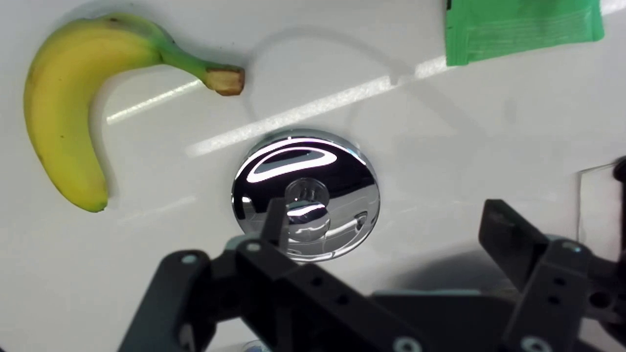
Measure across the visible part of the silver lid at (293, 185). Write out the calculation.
Physical size ≈ 12.4 cm
Edges: (245, 159), (371, 228)
Size in pixels = √((371 - 245)² + (228 - 159)²) = 144 px
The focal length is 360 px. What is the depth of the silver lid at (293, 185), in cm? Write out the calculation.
Distance = focal length · physical size / size in pixels = 360 · 12.4 / 144 = 31.0 cm
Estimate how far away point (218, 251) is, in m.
0.356
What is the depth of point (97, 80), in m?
0.259
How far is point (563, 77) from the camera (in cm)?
26.3
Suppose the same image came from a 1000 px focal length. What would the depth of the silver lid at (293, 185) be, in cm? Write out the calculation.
Distance = focal length · physical size / size in pixels = 1000 · 12.4 / 144 = 86.1 cm
